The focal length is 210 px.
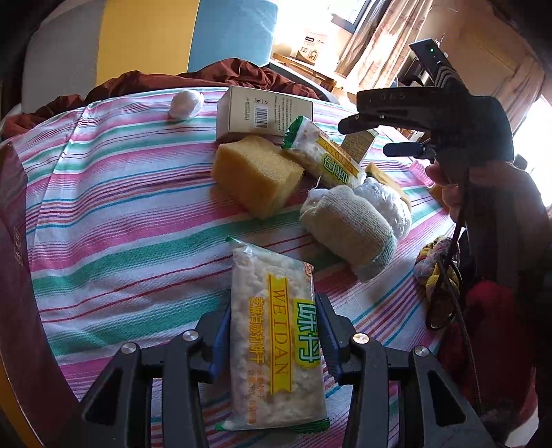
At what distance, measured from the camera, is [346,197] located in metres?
0.14

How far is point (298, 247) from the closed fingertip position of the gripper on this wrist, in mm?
46

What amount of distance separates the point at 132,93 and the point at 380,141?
1.774 feet

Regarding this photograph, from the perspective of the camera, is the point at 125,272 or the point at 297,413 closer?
the point at 297,413

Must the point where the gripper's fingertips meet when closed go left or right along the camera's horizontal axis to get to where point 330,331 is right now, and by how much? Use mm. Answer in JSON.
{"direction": "right", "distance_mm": 24}

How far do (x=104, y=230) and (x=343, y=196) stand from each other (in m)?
0.17

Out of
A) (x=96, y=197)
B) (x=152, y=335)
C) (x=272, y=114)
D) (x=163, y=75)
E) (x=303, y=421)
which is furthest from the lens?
(x=163, y=75)

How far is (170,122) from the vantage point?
0.687 ft

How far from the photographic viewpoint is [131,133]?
0.18m

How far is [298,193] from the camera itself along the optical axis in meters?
0.20

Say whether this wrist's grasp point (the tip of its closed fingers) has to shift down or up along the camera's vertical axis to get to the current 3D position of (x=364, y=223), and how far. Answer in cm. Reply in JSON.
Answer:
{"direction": "up", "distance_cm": 4.7}

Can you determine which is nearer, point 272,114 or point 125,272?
point 125,272

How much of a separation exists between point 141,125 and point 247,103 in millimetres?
137

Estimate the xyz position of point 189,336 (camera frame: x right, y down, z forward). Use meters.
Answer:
(-0.033, 0.038, 0.072)

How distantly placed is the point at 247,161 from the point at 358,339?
13.1 centimetres

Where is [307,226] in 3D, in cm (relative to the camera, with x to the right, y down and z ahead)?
(2.4, -1.0, 15.0)

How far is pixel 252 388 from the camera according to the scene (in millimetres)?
75

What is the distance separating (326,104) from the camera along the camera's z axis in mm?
446

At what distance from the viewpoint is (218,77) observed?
0.40m

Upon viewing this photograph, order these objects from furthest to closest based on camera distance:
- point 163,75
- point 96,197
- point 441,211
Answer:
point 441,211, point 163,75, point 96,197

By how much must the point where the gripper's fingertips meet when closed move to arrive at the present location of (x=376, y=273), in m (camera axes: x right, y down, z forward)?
(0.074, -0.011, 0.008)

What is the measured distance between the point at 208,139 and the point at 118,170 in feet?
0.34

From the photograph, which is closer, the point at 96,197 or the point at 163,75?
the point at 96,197

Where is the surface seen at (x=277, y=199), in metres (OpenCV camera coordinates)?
(0.002, -0.030, 0.153)

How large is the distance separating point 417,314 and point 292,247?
13.8cm

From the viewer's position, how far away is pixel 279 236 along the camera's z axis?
16.1 centimetres

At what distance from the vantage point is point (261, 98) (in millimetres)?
175
